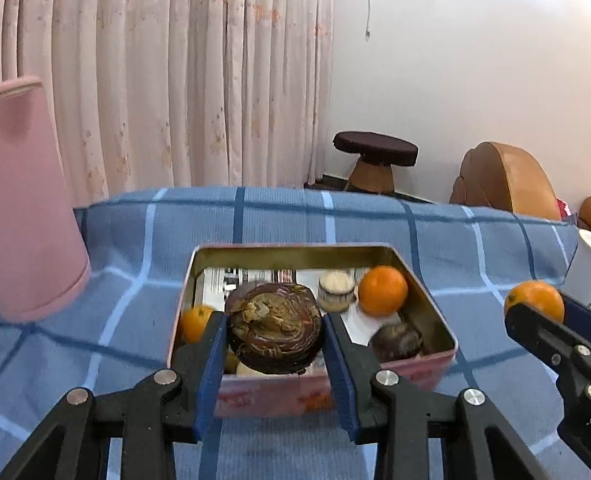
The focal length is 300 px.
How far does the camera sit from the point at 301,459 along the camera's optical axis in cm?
15.3

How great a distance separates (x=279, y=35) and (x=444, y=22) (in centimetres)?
137.9

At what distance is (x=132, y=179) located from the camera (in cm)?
102.5

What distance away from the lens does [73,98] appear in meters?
0.662

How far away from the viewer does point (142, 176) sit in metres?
1.065

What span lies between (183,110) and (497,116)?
2.291 m

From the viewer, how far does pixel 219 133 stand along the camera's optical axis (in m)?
1.275

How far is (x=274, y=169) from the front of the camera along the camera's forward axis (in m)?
1.962

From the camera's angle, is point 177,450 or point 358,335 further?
point 358,335

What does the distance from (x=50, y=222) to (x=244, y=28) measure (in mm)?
1452

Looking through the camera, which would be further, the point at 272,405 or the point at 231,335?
the point at 272,405

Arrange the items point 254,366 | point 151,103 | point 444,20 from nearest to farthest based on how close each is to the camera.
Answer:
1. point 254,366
2. point 151,103
3. point 444,20

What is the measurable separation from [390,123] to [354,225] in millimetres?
2298

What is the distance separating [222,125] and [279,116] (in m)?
0.655

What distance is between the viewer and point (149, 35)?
823 millimetres

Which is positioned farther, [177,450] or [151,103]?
[151,103]

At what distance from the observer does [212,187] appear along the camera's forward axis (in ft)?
1.199

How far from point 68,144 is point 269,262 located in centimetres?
86.6

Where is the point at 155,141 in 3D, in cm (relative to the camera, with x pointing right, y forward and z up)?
(-54.3, 104.3, 38.8)

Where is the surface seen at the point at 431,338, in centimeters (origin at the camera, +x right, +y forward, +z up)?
(11.1, 21.7, -7.9)

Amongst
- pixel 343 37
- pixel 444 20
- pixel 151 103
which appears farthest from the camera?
pixel 343 37

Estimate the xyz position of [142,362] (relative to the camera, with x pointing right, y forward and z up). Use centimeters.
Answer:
(-11.9, 20.1, -9.7)

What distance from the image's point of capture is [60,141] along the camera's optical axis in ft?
2.251
